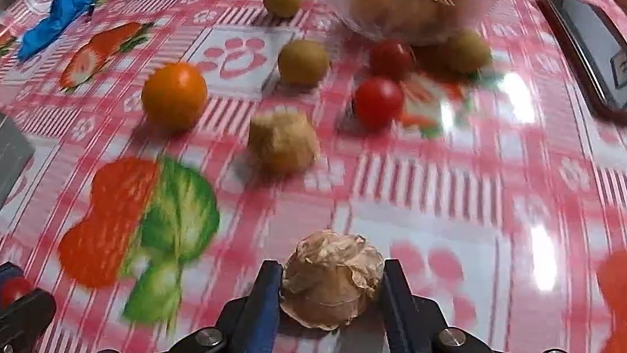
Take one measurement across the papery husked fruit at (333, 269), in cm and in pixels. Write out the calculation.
Physical size ≈ 3.4 cm
Edges: (322, 331), (340, 233)
Size in pixels = √((340 − 322)² + (331 − 233)²) = 100 px
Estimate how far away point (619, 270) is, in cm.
11.9
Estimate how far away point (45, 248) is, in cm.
13.6
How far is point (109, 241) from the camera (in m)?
0.139
